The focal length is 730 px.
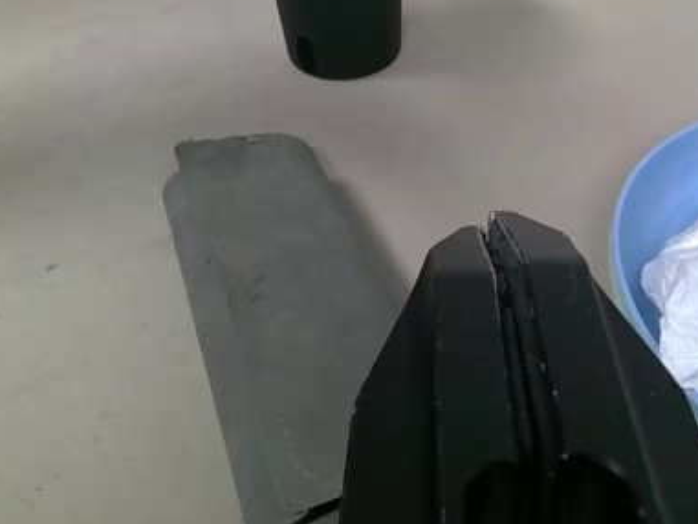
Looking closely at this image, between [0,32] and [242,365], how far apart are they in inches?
13.10

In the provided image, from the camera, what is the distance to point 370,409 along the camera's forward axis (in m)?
0.066

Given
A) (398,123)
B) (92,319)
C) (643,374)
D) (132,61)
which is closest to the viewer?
(643,374)

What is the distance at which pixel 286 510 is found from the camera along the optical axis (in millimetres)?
183

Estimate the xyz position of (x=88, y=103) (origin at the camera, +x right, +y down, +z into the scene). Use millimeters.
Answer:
(-131, -81, 376)

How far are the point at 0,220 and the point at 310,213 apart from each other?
0.146 metres

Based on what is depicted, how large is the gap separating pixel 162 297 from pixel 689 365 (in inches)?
7.23

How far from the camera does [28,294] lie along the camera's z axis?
0.286 metres

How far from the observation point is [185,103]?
0.367 meters

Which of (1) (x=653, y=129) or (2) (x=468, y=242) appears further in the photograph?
(1) (x=653, y=129)

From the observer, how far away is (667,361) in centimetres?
18.5

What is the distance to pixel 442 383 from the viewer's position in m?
0.064

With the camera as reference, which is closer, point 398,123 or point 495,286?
point 495,286

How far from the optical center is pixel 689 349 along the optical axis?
0.185m

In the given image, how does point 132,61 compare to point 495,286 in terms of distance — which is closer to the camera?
point 495,286

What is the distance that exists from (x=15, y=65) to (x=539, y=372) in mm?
418

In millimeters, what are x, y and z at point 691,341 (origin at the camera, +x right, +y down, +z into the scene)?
(91, 21, 186)

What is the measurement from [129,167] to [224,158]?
0.073m

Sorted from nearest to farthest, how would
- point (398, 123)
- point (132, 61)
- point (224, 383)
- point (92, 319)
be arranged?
point (224, 383)
point (92, 319)
point (398, 123)
point (132, 61)

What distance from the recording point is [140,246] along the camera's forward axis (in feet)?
0.977

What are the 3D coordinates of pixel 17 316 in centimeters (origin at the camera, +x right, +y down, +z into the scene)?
(-12.0, 1.9, 27.8)

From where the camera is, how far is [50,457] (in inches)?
9.28

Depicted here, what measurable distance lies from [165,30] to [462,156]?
0.212 m
